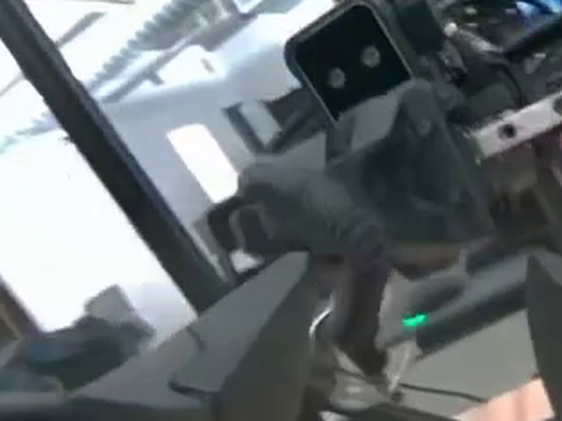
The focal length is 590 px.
How far is the surface at (442, 213) from where the picture was taken (inches)? Round it. 7 inches
Need the farther of the surface at (361, 234) and the surface at (175, 258) from the camera. the surface at (175, 258)
At what distance from the camera does the surface at (379, 128) appear (inches)? Round it. 8 inches
For this image, determine the depth of the surface at (317, 29). In inches, please. Round it. 10 inches
Report the depth value at the surface at (344, 213). In inches, please. Round it. 6 inches
Range to the surface at (334, 227) (inches)? Round it. 6 inches
